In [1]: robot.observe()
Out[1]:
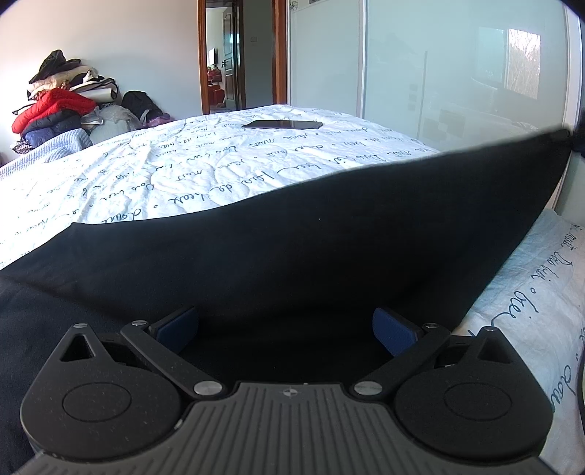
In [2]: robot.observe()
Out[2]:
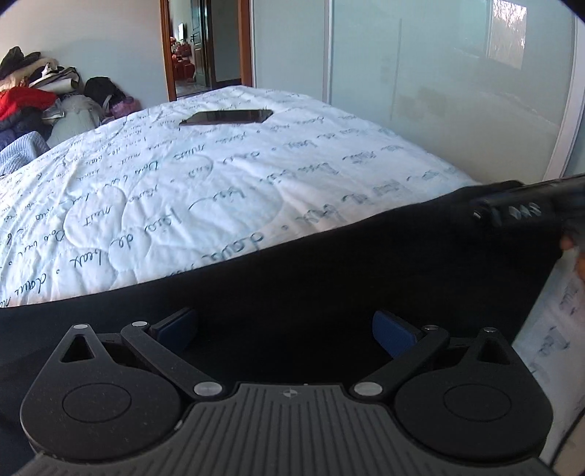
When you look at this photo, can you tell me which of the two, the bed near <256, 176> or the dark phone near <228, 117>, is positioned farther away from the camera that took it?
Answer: The dark phone is the more distant one.
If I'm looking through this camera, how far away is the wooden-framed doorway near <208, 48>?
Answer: The camera is 325.0 cm from the wooden-framed doorway near <208, 48>.
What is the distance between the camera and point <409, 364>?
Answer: It's about 7.0 cm away.
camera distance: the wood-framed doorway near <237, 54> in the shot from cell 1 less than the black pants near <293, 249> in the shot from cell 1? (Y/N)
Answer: N
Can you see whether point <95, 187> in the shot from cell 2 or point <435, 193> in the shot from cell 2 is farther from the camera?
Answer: That would be point <95, 187> in the shot from cell 2.
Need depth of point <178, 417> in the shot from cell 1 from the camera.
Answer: Somewhere near 4.8 cm.
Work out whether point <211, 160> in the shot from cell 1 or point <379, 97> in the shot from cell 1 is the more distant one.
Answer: point <379, 97> in the shot from cell 1
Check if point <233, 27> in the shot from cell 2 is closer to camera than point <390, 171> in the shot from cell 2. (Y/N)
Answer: N
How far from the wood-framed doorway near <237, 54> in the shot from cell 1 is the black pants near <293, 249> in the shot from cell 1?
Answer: I get 462.8 cm.
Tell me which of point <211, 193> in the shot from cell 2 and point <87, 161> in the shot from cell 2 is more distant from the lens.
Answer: Looks like point <87, 161> in the shot from cell 2.
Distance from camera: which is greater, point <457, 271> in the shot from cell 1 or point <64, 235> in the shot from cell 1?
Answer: I'd go with point <64, 235> in the shot from cell 1.
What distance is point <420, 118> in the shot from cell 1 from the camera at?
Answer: Point <420, 118> in the shot from cell 1 sits about 71.3 cm away.
